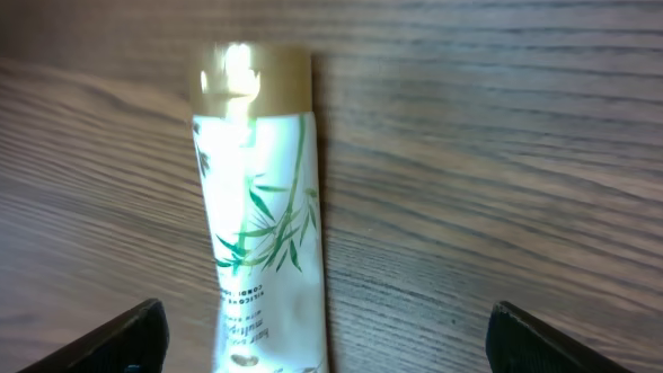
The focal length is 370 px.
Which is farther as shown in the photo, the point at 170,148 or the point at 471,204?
the point at 170,148

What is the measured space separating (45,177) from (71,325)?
10.1cm

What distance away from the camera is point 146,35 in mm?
185

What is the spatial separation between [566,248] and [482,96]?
7.6 cm

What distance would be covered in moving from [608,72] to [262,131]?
0.137 metres

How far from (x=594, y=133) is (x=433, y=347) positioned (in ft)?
0.400

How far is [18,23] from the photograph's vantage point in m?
0.201

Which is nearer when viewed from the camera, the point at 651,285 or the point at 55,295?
the point at 651,285

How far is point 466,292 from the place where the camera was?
6.88 inches

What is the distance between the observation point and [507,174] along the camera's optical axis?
0.160 m

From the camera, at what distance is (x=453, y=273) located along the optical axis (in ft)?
0.571

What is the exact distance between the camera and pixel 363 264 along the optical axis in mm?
184

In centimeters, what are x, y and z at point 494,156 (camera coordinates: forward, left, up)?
(16.0, -7.1, 1.3)

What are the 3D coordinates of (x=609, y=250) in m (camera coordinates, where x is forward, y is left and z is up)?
(0.157, -0.119, -0.027)

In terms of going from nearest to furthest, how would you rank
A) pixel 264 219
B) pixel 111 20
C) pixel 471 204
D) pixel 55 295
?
pixel 264 219, pixel 471 204, pixel 111 20, pixel 55 295

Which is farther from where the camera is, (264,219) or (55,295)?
(55,295)

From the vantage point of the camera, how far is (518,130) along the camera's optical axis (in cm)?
15.5

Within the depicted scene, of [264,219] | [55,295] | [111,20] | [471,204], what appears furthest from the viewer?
[55,295]

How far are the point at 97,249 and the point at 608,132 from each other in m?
0.273

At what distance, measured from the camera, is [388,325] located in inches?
7.37

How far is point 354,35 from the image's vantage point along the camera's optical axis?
0.163 meters

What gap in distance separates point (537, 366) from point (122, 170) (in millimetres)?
212

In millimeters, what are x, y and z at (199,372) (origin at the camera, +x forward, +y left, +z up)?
(223, 82, -115)
